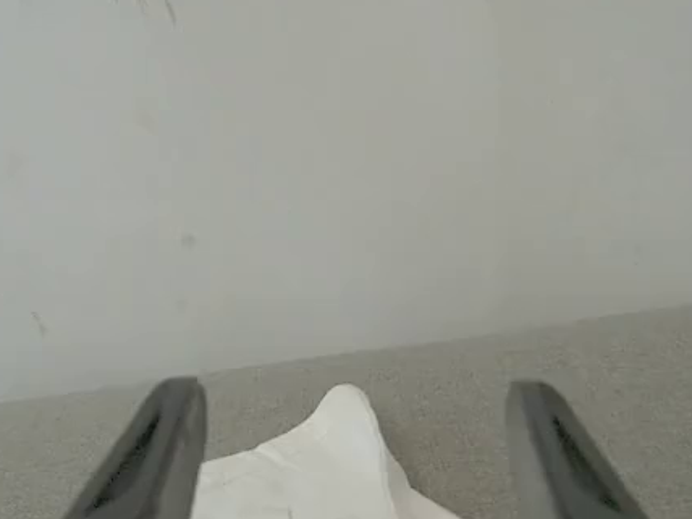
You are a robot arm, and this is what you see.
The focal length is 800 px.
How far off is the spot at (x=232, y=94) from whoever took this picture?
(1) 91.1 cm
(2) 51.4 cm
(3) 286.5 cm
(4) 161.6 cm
2
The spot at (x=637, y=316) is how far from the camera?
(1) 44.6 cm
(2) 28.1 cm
1
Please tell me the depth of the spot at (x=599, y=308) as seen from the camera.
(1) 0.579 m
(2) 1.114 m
1
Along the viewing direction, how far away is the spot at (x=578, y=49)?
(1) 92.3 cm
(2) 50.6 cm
2
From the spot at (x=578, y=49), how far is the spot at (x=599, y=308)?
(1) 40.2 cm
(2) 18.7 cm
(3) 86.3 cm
2
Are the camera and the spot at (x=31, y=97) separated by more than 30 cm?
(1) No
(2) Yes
2
